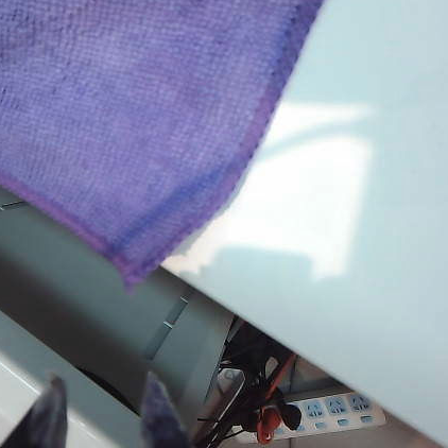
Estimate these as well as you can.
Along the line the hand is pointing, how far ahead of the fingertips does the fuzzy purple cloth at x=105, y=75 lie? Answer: roughly 0.078 m
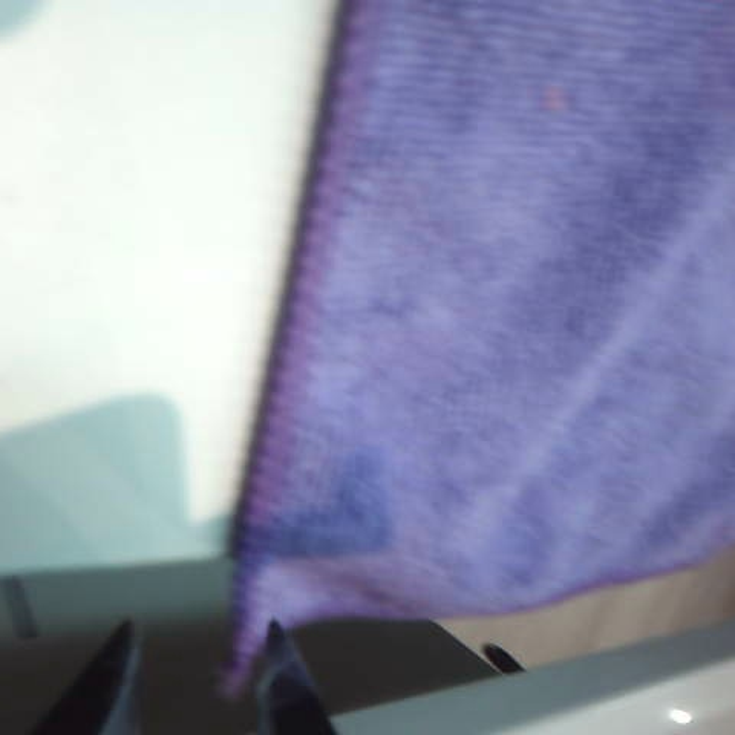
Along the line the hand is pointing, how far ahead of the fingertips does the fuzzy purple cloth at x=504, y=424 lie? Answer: roughly 0.039 m
